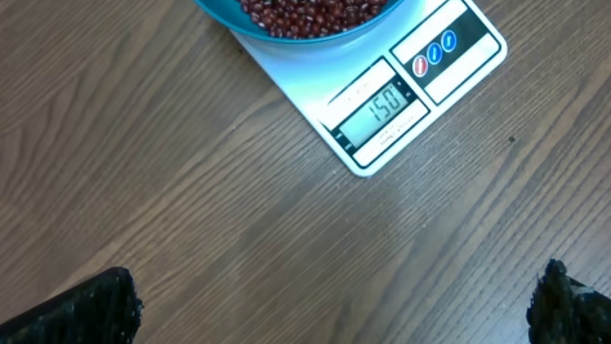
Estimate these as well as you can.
So is the display at pixel column 387, row 103 left of the fingers, or right of them? Answer: Right.
how far do I still have to push forward to be even with the display at pixel column 387, row 103
[mm] Answer: 225 millimetres.
